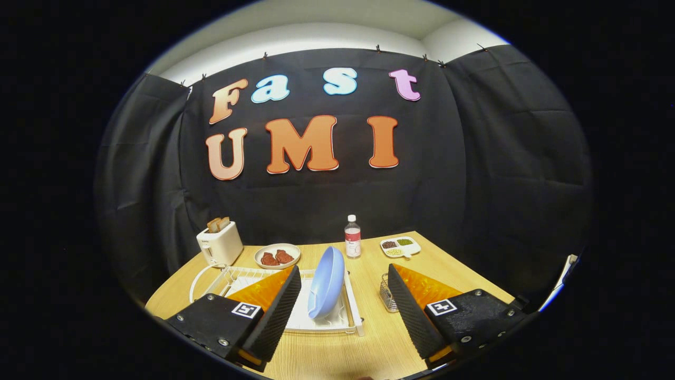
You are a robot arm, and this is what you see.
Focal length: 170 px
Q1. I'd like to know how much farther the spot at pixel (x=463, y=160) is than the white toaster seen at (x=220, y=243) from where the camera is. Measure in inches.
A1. 13.0

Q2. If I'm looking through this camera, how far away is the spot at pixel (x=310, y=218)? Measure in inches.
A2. 32.4

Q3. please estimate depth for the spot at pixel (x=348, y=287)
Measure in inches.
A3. 11.9

